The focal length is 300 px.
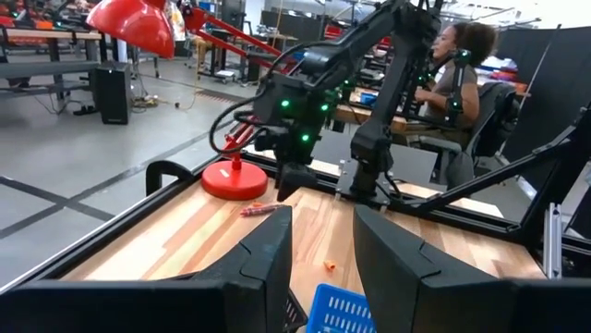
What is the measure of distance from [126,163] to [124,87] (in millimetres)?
1156

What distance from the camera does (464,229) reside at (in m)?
0.671

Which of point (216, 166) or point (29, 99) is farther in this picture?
point (29, 99)

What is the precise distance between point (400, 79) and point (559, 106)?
354.5 cm

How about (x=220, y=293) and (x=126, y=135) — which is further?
(x=126, y=135)

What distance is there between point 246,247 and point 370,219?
4.0 cm

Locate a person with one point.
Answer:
[470,93]

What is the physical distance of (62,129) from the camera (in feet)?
9.861

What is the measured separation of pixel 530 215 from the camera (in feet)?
2.056

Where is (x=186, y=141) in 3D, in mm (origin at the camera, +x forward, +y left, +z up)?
(3256, 1205, 304)

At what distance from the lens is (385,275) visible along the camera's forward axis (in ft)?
0.249

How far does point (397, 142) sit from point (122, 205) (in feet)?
6.090

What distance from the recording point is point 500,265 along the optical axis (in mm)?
573

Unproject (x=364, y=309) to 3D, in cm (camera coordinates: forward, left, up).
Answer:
(37.1, -8.3, -17.5)

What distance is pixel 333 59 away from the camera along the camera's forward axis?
46.4 centimetres

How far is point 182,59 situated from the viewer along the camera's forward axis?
6.731 meters

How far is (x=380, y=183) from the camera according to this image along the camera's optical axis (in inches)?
28.94

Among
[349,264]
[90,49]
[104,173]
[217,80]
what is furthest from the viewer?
[217,80]
